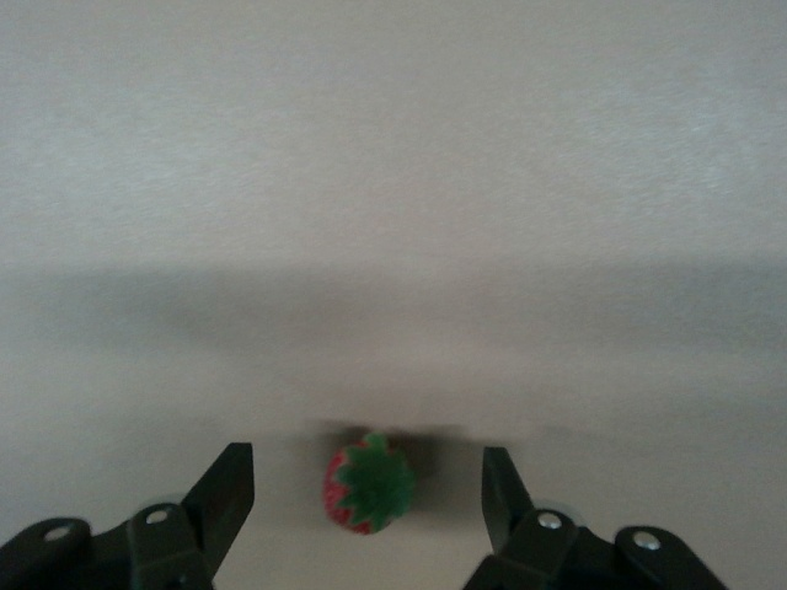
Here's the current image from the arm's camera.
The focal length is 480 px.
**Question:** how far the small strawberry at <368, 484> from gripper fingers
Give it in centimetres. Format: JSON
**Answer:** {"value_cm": 0.8}

